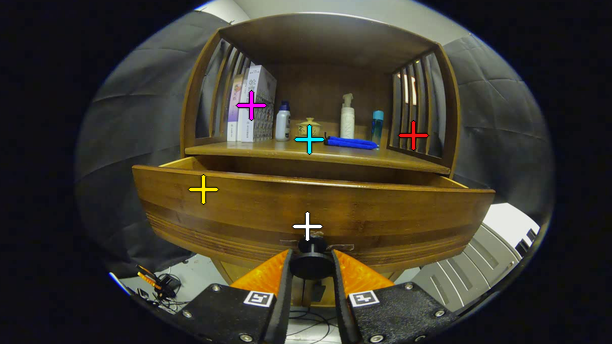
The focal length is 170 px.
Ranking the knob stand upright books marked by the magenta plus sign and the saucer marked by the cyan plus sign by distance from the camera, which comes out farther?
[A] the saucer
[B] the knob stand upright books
A
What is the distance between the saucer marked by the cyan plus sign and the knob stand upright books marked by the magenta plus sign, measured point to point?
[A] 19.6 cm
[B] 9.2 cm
A
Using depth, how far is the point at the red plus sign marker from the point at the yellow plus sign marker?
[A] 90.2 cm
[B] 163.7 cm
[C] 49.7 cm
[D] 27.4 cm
C
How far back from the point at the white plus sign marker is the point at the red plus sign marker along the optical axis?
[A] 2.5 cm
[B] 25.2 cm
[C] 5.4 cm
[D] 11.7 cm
B
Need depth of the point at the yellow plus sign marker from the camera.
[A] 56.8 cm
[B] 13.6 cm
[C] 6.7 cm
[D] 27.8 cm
B
